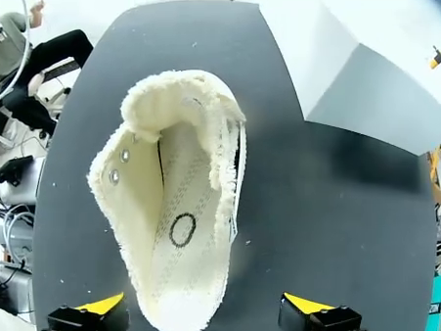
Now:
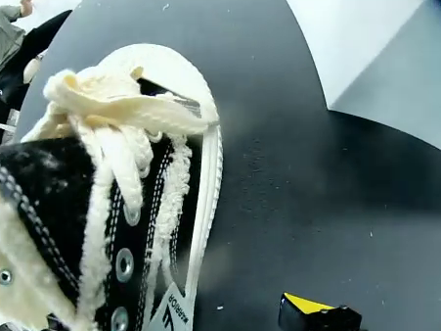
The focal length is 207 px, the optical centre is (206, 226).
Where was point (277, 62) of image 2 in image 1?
[272, 92]
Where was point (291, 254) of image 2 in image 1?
[291, 204]
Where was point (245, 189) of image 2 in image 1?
[259, 164]
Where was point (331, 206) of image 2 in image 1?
[312, 176]
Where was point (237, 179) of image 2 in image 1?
[253, 158]
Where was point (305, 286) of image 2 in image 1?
[303, 226]
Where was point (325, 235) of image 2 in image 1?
[310, 193]
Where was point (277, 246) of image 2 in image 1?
[281, 198]
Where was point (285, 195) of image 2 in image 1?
[282, 168]
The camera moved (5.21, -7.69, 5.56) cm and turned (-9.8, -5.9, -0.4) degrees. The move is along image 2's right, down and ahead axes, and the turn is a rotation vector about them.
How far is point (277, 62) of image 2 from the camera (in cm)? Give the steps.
Same point in image 1: (272, 92)
Lens distortion: too large to triangulate
Depth by eye: about 12.5 cm
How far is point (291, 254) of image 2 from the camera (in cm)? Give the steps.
Same point in image 1: (291, 204)
Lens distortion: too large to triangulate
Depth by eye: about 13.5 cm
